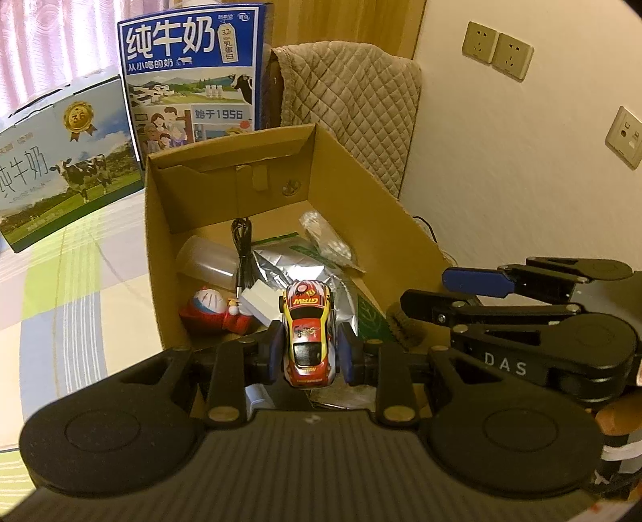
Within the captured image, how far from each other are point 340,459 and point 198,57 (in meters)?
0.45

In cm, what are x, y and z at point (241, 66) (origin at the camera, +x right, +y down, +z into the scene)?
(-9.6, -25.6, 34.1)

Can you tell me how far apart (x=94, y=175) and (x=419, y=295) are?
0.46m

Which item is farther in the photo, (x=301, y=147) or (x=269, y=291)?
(x=301, y=147)

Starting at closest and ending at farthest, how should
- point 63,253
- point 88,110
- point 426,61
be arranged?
point 88,110 → point 63,253 → point 426,61

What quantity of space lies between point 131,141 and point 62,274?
0.22 meters

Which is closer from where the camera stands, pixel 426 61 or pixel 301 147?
pixel 301 147

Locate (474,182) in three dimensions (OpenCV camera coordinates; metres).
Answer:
(0.399, -0.179, 0.643)

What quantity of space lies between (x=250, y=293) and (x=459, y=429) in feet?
0.76

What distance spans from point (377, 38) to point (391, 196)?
529 millimetres

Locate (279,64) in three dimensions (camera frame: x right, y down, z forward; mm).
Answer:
(-56, -332, 445)

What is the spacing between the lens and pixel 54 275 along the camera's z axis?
0.31 meters

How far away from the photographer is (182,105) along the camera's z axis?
0.38 metres

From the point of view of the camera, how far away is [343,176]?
1.089 ft

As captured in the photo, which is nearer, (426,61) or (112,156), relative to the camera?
(112,156)

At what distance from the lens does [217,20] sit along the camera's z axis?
0.29 meters

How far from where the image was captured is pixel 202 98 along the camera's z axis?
14.73 inches

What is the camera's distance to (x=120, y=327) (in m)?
0.28

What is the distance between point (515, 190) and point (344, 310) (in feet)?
1.77

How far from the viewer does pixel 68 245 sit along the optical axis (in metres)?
0.34

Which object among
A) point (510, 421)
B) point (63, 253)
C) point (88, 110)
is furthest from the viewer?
point (63, 253)

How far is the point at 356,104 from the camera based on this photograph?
1.959ft

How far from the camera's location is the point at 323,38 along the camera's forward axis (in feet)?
1.62
